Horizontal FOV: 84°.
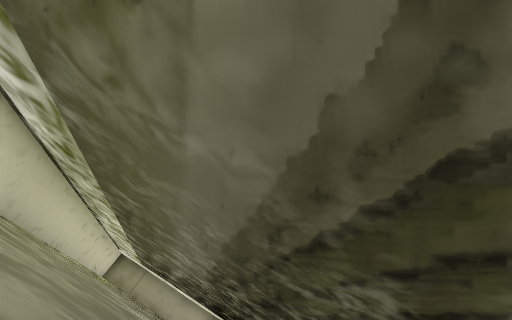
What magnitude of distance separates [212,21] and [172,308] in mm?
1172

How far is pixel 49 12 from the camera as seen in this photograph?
160 millimetres

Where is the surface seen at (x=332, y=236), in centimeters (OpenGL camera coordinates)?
(4.9, -4.9, -18.5)

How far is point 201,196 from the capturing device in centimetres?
24.9

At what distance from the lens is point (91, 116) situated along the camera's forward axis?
24.1cm

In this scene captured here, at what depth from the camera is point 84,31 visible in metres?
0.16

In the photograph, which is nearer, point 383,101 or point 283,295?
point 383,101

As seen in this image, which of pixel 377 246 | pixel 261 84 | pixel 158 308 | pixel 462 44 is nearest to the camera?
pixel 462 44

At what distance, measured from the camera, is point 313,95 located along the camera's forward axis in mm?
111

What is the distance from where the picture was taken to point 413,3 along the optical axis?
74mm

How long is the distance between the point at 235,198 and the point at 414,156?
136mm

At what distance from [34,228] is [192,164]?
0.49 m

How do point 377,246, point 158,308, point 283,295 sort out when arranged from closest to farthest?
1. point 377,246
2. point 283,295
3. point 158,308

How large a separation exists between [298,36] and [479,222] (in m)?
0.10

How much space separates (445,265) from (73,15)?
0.23 m

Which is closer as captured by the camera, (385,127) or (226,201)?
(385,127)

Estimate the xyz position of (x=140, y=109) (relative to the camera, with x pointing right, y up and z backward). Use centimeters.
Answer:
(-7.6, 3.3, -18.9)

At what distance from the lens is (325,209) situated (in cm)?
16.6

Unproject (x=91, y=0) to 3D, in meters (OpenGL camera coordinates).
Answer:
(-0.078, 0.075, -0.135)

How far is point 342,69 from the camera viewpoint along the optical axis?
9.7 cm

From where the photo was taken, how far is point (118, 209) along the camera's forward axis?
1.590 ft

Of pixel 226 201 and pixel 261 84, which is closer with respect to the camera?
pixel 261 84

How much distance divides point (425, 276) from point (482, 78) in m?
0.13
